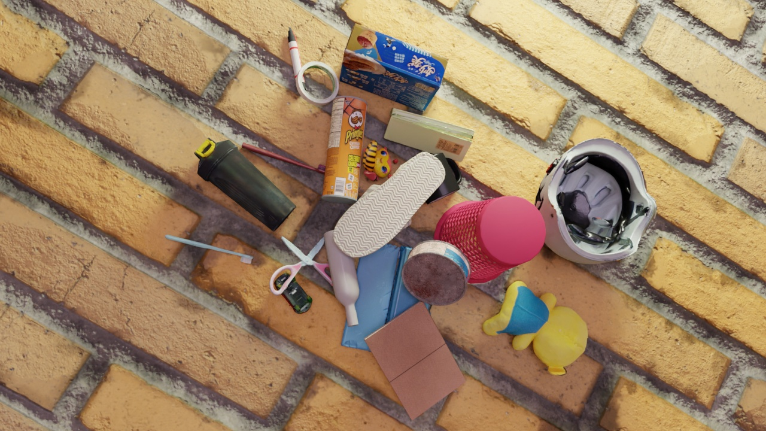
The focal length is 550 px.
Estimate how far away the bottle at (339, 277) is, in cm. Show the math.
Edges: (333, 230), (350, 326)
Physical size across the view ≈ 19.7 cm
Size in the image = √((350 - 333)² + (326 - 230)²) = 97 px
Depth = focal length × physical size / size in the image = 550 × 19.7 / 97 = 111.7 cm
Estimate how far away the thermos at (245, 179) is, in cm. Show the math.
Edges: (200, 145), (284, 221)
Physical size across the view ≈ 22.9 cm
Size in the image = √((284 - 200)² + (221 - 145)²) = 113 px
Depth = focal length × physical size / size in the image = 550 × 22.9 / 113 = 111.5 cm
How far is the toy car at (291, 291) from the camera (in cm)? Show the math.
Edges: (279, 275), (307, 311)
Physical size across the view ≈ 9.2 cm
Size in the image = √((307 - 279)² + (311 - 275)²) = 46 px
Depth = focal length × physical size / size in the image = 550 × 9.2 / 46 = 110.0 cm
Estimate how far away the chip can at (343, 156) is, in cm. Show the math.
Edges: (351, 96), (339, 202)
Physical size across the view ≈ 22.6 cm
Size in the image = √((351 - 339)² + (202 - 96)²) = 107 px
Depth = focal length × physical size / size in the image = 550 × 22.6 / 107 = 116.2 cm
